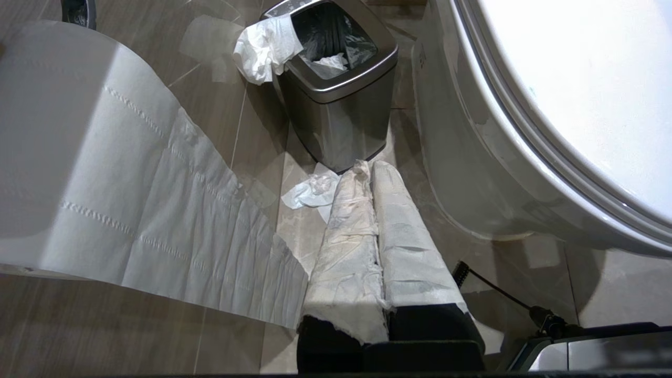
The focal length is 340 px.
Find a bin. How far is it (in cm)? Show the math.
Position in the image: (337, 100)
Edge pixels: (280, 92), (393, 71)
Apparent size = √((393 − 280)² + (92 − 71)²) = 115 px
True size ≈ 19.8 cm
Distance = focal length × true size ÷ apparent size = 340 × 19.8 ÷ 115 = 58.5 cm
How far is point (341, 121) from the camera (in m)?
0.598
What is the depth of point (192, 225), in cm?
21.2
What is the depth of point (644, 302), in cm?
61.9
